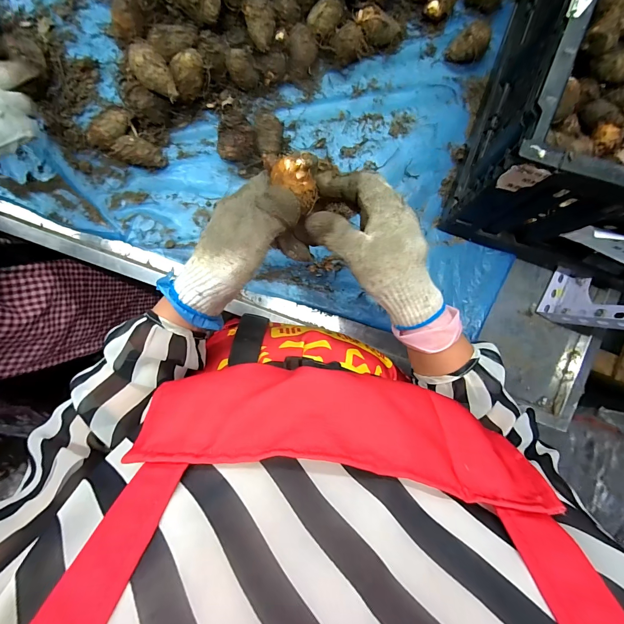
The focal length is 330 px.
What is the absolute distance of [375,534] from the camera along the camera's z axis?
0.518 feet

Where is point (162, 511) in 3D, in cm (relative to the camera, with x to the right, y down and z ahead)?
(-7.3, 9.7, 15.9)

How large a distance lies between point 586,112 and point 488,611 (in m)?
0.55

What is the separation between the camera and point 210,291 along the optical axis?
27.6 centimetres

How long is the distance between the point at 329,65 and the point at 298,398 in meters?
0.48

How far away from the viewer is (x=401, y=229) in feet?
0.90

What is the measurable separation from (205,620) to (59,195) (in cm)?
52.7

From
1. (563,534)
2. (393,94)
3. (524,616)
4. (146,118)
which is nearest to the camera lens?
(524,616)

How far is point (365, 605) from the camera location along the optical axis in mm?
136

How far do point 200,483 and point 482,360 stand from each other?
0.26 m

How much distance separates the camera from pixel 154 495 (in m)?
0.16

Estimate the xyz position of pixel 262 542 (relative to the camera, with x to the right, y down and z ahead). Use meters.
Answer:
(-0.023, 0.108, 0.152)

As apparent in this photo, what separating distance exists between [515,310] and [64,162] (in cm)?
68.4

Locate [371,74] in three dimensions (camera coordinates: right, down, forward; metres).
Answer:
(0.085, -0.340, 0.466)

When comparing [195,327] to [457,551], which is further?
[195,327]

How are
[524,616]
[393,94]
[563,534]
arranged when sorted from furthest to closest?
[393,94] > [563,534] > [524,616]

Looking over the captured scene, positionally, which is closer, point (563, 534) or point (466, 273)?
point (563, 534)

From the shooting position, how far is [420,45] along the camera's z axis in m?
0.46

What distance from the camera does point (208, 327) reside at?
303mm

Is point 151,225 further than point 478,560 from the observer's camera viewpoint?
Yes

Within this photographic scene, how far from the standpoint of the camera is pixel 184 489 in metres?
0.17

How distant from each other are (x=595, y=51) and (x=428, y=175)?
0.22 meters

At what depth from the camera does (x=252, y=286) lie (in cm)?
46.9
